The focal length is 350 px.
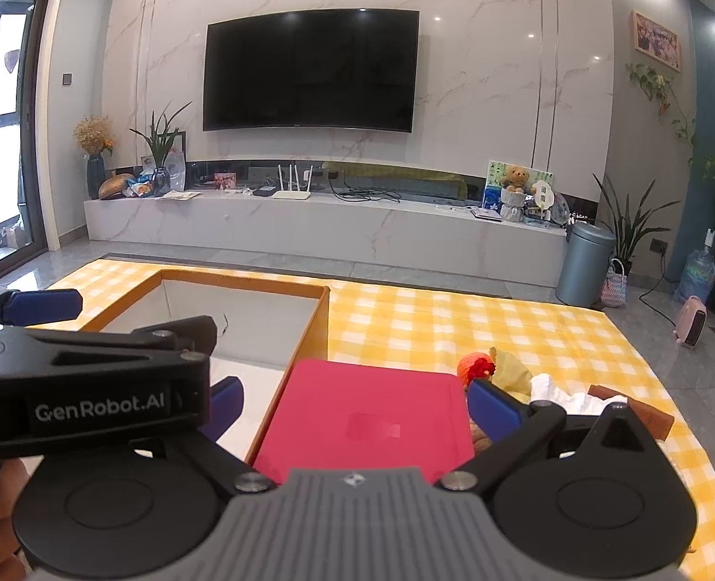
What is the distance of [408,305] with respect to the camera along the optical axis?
1.749 ft

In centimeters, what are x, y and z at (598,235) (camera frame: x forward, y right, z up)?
(125.5, 104.6, 24.5)

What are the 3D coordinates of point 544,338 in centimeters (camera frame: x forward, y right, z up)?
(45.7, 27.2, -6.9)

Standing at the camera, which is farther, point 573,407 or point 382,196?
point 382,196

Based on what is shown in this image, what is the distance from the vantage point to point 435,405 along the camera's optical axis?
0.635ft

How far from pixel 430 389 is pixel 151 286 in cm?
30.7

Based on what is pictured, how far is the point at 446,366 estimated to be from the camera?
15.37 inches

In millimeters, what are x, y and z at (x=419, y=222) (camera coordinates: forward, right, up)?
(1570, 283, 313)

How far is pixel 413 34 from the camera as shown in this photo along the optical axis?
4.312ft

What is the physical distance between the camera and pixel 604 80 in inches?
50.13

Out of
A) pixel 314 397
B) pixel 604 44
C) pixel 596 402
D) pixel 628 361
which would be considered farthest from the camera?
pixel 604 44

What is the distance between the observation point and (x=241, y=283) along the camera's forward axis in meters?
0.340

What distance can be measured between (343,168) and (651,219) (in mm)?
1848

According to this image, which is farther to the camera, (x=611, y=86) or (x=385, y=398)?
(x=611, y=86)

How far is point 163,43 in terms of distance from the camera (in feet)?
4.931

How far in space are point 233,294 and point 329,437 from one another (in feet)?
0.723

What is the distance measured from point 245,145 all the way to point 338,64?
2.222ft

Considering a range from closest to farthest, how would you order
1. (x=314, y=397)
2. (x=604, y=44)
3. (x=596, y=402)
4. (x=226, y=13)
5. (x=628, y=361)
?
(x=314, y=397)
(x=596, y=402)
(x=628, y=361)
(x=604, y=44)
(x=226, y=13)

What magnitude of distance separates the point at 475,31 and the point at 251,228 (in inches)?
60.42

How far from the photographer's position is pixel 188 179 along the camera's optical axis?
6.187 ft

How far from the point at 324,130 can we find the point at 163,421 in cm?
180.5

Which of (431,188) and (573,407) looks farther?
(431,188)

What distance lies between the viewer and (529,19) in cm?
122.6
